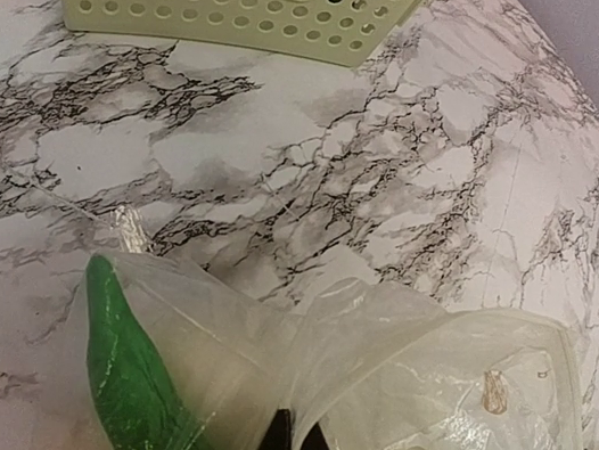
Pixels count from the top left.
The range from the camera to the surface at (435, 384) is nineteen centimetres.
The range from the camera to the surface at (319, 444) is seven centimetres.
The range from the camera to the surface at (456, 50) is thirty-two centimetres.
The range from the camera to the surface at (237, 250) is seventeen centimetres.
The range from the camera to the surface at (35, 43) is seventeen centimetres.
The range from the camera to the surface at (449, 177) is twenty-four centimetres.
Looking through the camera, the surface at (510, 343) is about twenty-two centimetres away.
